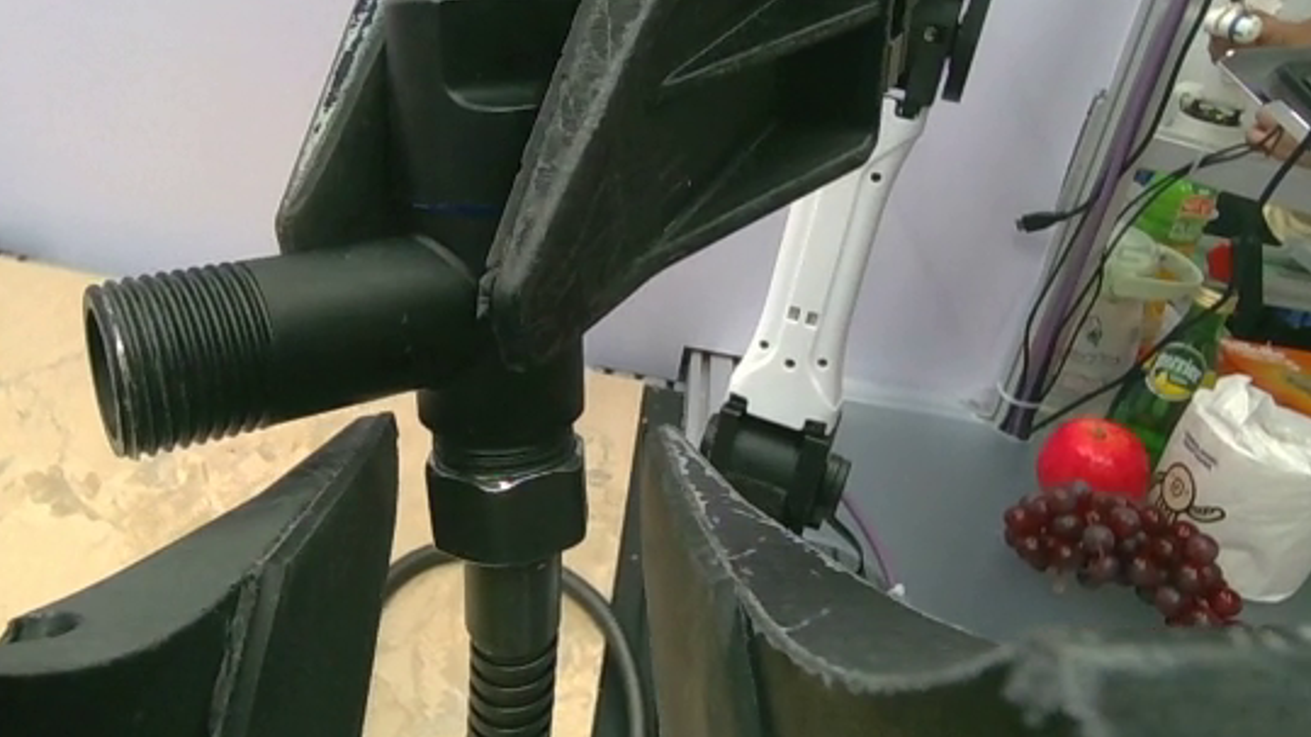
Which is at less depth: the threaded outlet at pixel (176,339) or the hose at pixel (521,684)?
the threaded outlet
Tell me if the threaded outlet at pixel (176,339) would slide into a 2 inches opening without touching the sides. (Y/N)
Y
Find the real distance, not the image one, between the hose at pixel (521,684) and the threaded outlet at pixel (176,339). Roughly is fine.
3 inches
